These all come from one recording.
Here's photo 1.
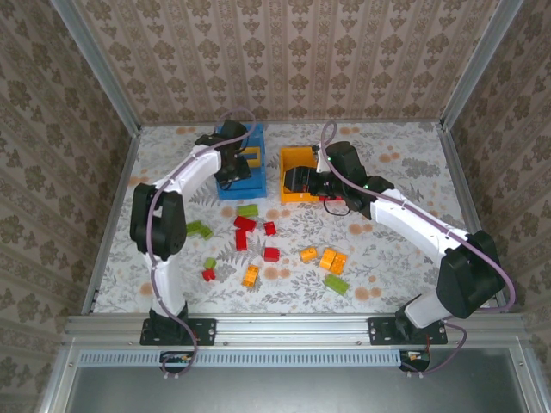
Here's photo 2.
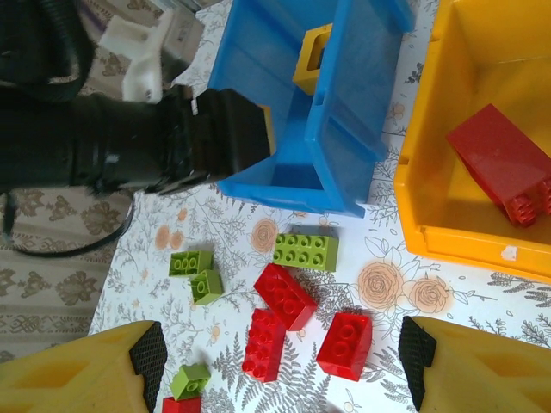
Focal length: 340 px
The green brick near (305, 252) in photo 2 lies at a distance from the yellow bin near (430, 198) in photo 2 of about 125 mm.
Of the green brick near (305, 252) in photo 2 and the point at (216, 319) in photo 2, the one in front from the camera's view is the green brick near (305, 252) in photo 2.
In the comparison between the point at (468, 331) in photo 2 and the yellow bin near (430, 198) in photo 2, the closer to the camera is the point at (468, 331) in photo 2.
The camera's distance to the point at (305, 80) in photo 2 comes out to 365 mm.
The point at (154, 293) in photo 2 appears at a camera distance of 502 mm.
